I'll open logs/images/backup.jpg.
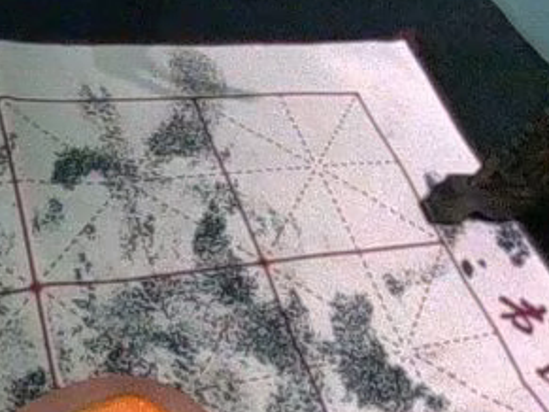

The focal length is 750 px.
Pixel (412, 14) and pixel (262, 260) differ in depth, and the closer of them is pixel (262, 260).
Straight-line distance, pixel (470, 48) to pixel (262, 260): 0.240m.
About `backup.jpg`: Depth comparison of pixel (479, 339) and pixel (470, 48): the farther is pixel (470, 48).
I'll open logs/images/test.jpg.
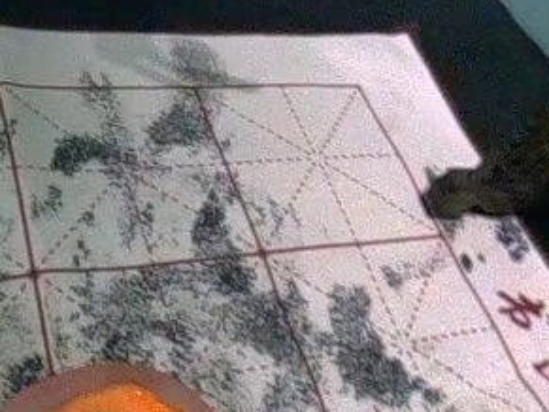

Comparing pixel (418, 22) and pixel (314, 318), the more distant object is pixel (418, 22).
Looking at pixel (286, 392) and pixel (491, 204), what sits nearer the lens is pixel (286, 392).
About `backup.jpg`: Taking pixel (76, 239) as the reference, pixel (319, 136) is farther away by 0.092m.
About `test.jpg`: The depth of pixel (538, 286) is 0.369m.
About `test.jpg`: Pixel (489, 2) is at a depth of 0.523m.
